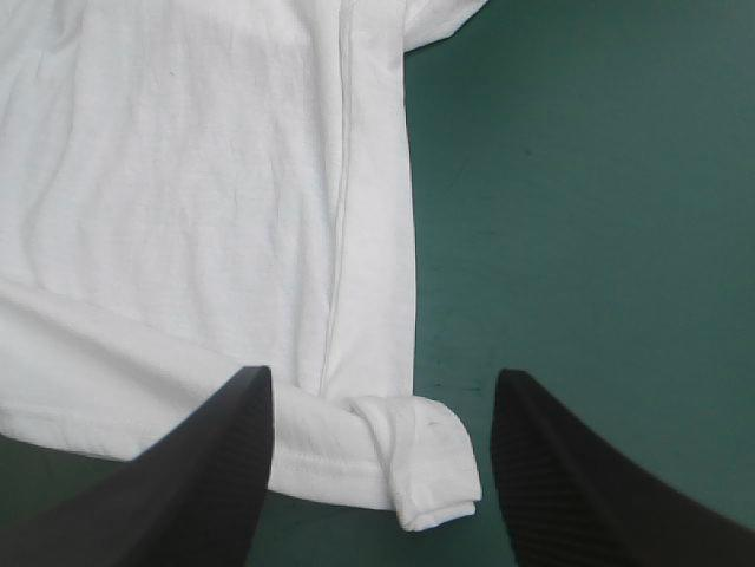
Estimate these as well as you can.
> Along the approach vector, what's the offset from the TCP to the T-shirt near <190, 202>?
About 22.7 centimetres
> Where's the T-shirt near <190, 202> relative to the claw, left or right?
Left
